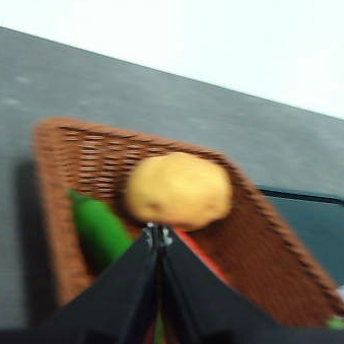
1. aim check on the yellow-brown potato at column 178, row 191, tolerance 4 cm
no
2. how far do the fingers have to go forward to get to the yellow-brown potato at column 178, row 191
approx. 21.4 cm
